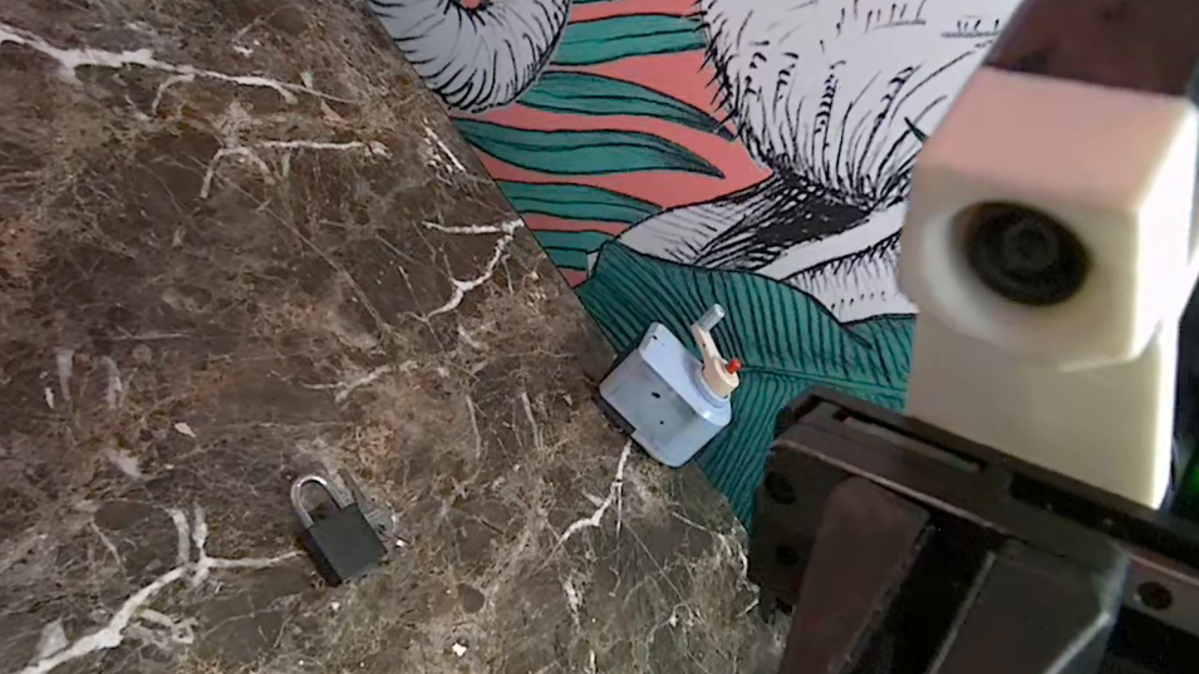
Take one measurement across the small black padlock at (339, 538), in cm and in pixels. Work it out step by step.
Real size ≈ 5.5 cm
Endpoints: (302, 477), (363, 575)
Apparent size = √((363 − 302)² + (575 − 477)²) = 115 px
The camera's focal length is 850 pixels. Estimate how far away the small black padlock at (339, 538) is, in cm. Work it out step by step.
Distance from the camera = focal length × real size ÷ apparent size = 850 × 5.5 ÷ 115 = 40.7 cm
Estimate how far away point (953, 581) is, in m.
0.161
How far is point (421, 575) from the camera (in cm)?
43.2
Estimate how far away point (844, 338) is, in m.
0.710
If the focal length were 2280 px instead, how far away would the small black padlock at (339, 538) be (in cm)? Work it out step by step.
Distance from the camera = focal length × real size ÷ apparent size = 2280 × 5.5 ÷ 115 = 109.0 cm
